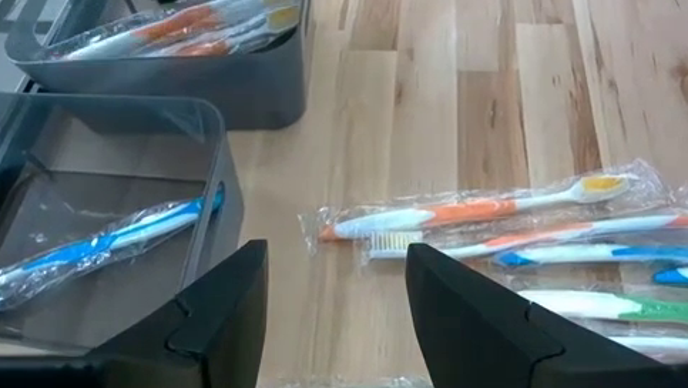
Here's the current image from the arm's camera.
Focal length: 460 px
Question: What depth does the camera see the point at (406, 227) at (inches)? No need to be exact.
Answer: 11

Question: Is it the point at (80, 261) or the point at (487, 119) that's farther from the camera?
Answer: point at (487, 119)

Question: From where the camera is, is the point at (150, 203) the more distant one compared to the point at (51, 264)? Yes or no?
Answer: yes

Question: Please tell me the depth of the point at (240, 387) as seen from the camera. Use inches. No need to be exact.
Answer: 3

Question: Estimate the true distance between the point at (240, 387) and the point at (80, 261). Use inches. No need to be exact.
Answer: 10

